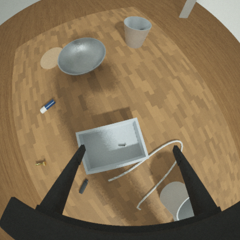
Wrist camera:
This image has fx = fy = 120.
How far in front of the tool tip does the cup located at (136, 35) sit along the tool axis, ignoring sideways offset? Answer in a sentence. Ignoring sideways offset, the cup located at (136, 35) is ahead of the fingertips along the gripper's pointing direction by 27.1 centimeters.
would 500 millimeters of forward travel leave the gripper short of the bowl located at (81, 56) no
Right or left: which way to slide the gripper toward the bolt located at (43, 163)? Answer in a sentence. With respect to the fingers, the bolt located at (43, 163) is located on the left.
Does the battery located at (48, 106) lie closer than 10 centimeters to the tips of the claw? no
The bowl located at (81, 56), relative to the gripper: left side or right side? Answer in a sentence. Relative to my fingers, the bowl located at (81, 56) is on my left.
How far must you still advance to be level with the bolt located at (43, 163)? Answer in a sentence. Looking down the gripper's axis, the fingertips are behind the bolt located at (43, 163) by 4.7 centimeters.
